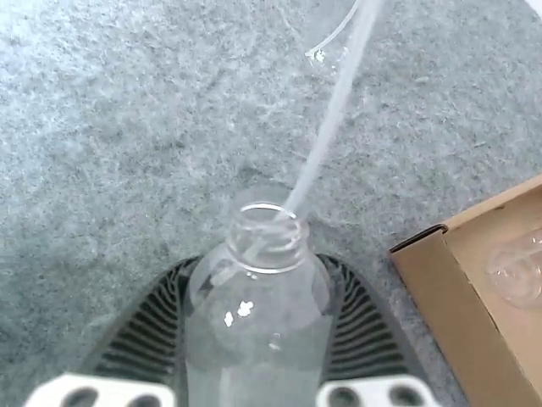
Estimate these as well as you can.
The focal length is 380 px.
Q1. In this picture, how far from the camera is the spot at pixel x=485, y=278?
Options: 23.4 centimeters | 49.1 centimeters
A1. 23.4 centimeters

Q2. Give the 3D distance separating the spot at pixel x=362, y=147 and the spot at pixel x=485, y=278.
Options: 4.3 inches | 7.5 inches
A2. 4.3 inches

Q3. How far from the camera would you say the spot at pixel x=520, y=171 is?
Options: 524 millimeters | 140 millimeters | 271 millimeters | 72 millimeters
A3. 271 millimeters

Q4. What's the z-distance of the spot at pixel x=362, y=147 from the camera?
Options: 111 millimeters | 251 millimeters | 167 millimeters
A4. 251 millimeters

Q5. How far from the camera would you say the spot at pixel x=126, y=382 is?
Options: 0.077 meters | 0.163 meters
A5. 0.077 meters

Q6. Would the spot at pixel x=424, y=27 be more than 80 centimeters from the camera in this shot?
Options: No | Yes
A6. No

